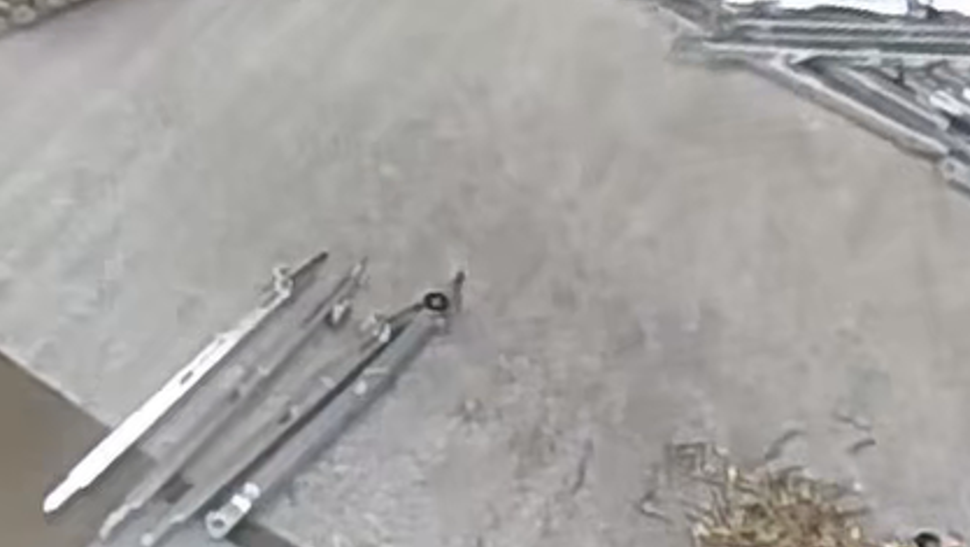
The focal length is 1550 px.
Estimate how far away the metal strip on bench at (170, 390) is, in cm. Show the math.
Endpoints: (47, 515), (322, 251)
Physical size ≈ 8.9 cm
Apparent size = √((322 - 47)² + (515 - 251)²) = 381 px
Distance from the camera = focal length × physical size / apparent size = 1550 × 8.9 / 381 = 36.2 cm
